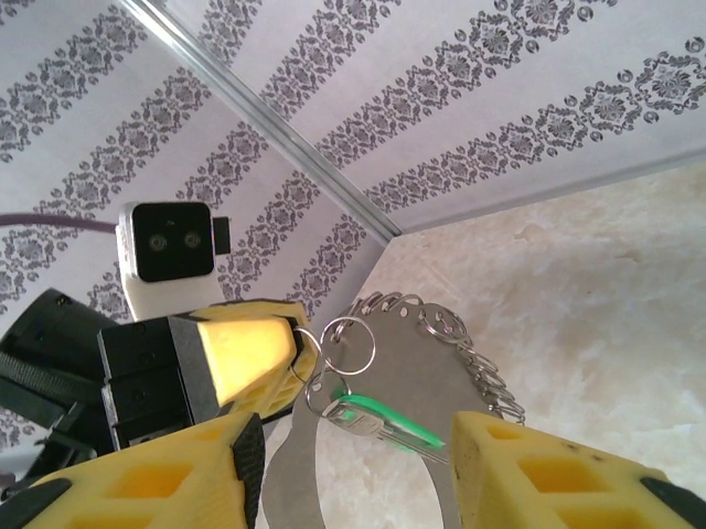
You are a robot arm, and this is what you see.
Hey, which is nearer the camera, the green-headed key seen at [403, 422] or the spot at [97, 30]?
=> the green-headed key seen at [403, 422]
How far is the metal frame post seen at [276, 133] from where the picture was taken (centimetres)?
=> 82.9cm
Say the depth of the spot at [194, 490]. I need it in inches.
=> 2.4in
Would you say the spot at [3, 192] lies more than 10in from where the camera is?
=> yes
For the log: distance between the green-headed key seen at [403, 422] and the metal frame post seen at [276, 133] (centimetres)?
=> 75.3cm
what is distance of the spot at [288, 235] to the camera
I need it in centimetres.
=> 84.5cm
